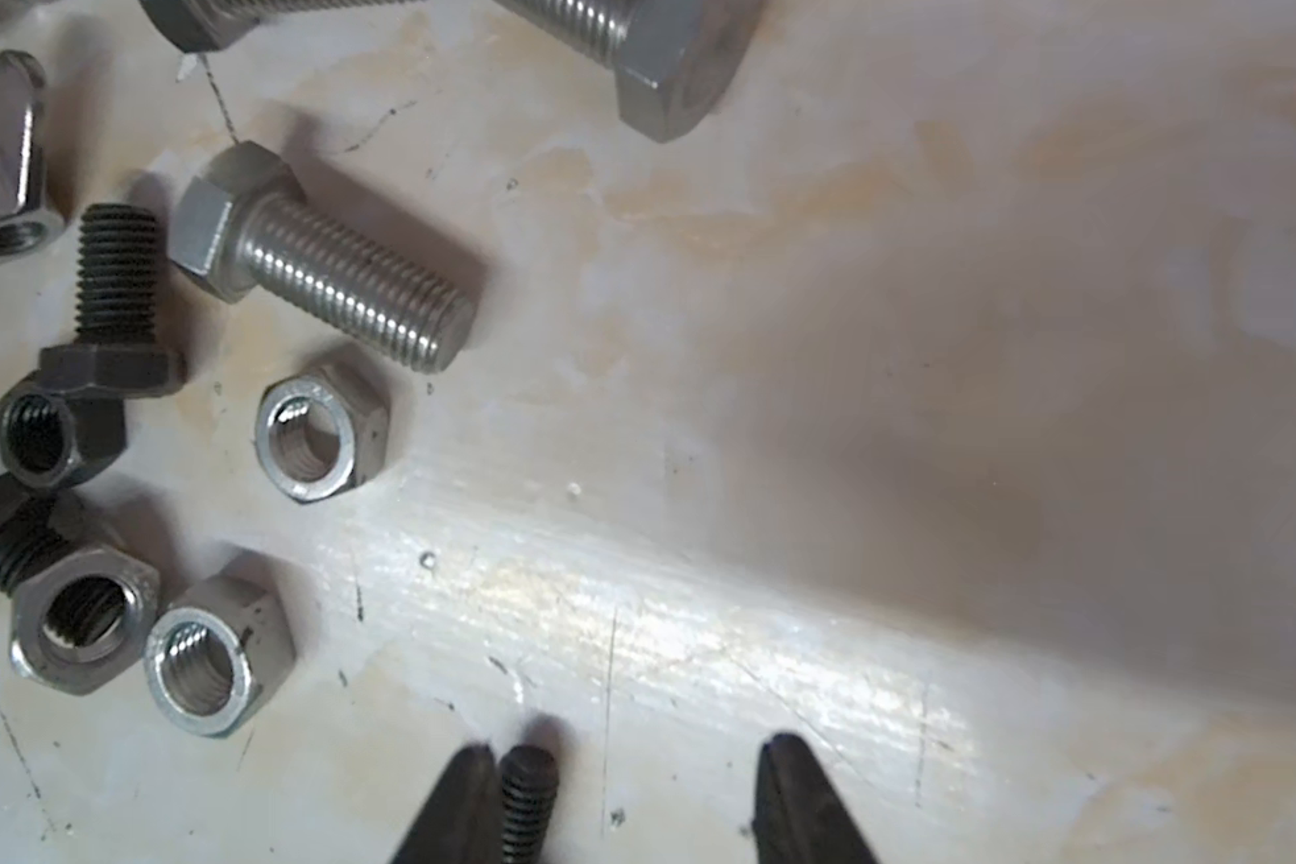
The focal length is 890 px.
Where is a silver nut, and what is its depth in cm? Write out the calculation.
Pixel: (322, 416)
Edge pixels: (259, 458), (387, 404)
Size in the image = √((387 − 259)² + (458 − 404)²) = 139 px
Physical size ≈ 2.6 cm
Depth = focal length × physical size / size in the image = 890 × 2.6 / 139 = 16.6 cm
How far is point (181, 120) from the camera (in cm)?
17.8
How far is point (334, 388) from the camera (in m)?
0.161
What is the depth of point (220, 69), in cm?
17.4
